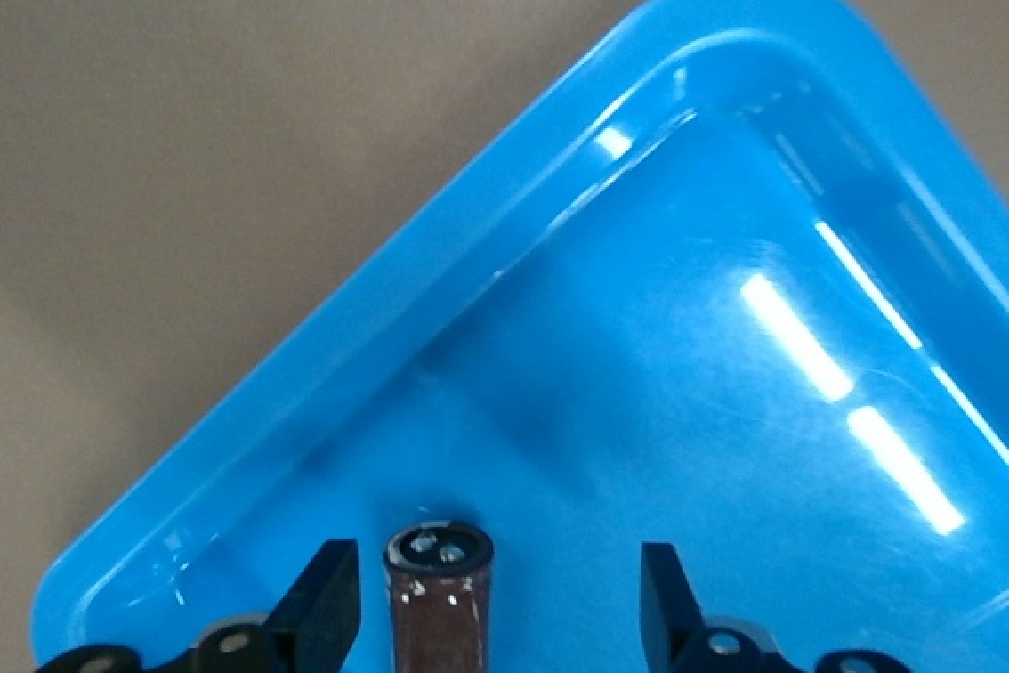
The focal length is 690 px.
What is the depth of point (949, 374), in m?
0.179
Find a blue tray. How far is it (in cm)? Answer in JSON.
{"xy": [714, 401], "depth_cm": 18.4}
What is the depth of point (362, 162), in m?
0.177
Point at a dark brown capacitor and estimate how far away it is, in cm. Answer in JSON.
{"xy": [438, 657], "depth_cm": 17.1}
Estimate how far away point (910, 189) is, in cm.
14.6
